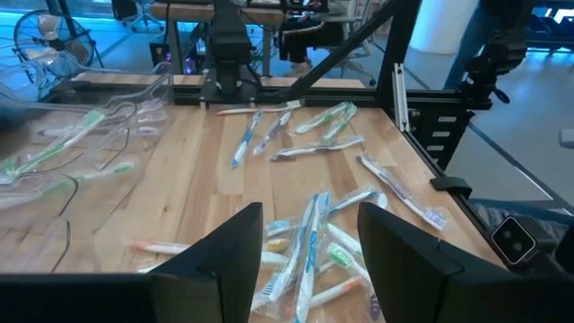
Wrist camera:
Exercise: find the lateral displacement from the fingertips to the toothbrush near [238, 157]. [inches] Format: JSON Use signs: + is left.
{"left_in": 3.8}
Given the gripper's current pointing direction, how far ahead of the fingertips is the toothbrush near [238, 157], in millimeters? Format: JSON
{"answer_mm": 368}
